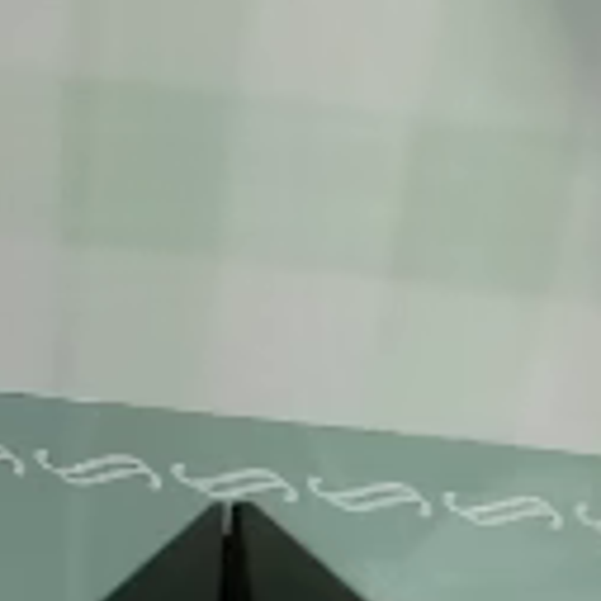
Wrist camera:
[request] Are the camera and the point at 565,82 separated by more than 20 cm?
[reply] yes
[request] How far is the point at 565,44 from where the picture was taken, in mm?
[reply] 263 mm
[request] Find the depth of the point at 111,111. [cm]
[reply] 25.8 cm
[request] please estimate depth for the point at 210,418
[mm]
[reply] 290 mm
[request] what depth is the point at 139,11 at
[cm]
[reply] 25.0 cm
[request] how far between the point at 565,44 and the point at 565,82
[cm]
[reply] 0.9 cm
